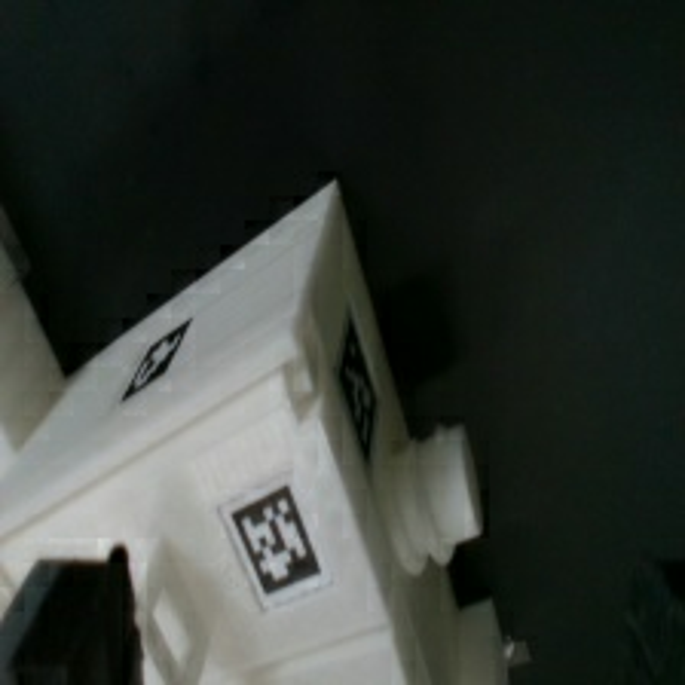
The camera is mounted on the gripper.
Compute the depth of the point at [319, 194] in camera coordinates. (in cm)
about 16.5 cm
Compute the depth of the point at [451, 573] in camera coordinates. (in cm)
about 20.6 cm
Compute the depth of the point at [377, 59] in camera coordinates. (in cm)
about 15.1 cm
